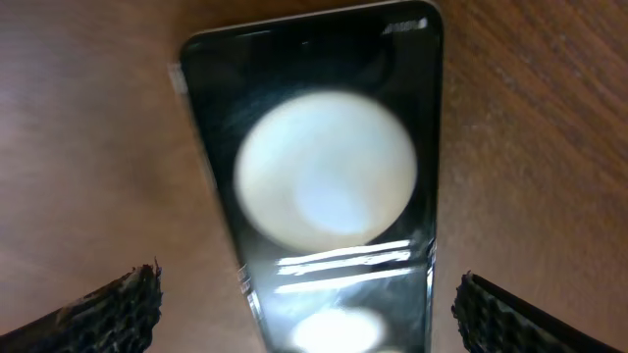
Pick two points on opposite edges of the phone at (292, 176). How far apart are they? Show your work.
Physical size ≈ 7.5 cm
Opposite edges: (208, 176), (437, 176)
Apparent size = 437 - 208 = 229 px
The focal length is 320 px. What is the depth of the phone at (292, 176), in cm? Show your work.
Distance from the camera = focal length * physical size / apparent size = 320 * 7.5 / 229 = 10.5 cm
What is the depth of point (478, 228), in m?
0.124
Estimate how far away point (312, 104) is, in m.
0.094
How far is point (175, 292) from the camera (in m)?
0.130
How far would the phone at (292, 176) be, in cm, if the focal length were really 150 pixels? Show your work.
Distance from the camera = focal length * physical size / apparent size = 150 * 7.5 / 229 = 4.9 cm
